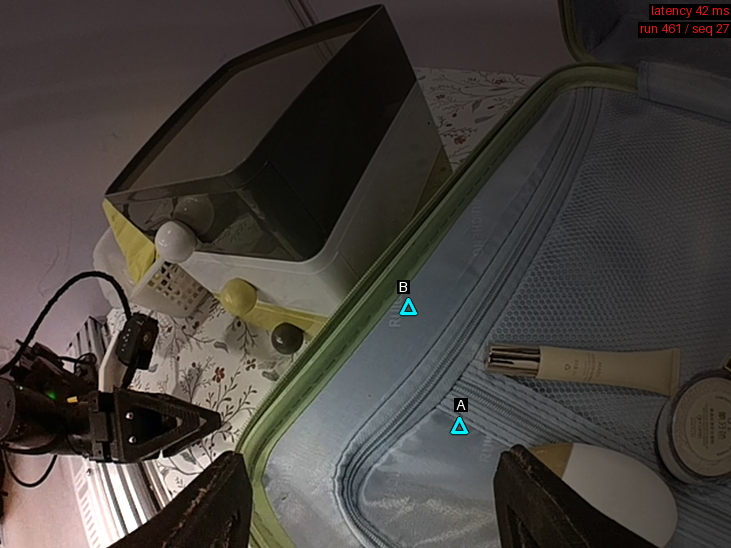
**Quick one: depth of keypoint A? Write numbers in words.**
twenty centimetres

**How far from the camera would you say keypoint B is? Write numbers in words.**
twenty-three centimetres

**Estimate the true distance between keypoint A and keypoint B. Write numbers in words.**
seven centimetres

